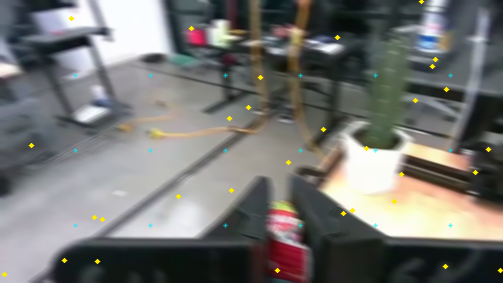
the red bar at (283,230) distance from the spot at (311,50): 6.9 feet.
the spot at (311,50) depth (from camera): 6.5 feet.
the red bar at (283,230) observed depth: 0.3 feet.
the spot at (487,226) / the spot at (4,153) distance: 11.6 feet.
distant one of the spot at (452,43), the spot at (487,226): The spot at (452,43).
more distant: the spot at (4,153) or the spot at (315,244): The spot at (4,153).
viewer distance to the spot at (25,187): 7.0 feet.
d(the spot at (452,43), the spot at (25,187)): 10.2 feet.
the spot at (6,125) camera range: 8.5 feet.
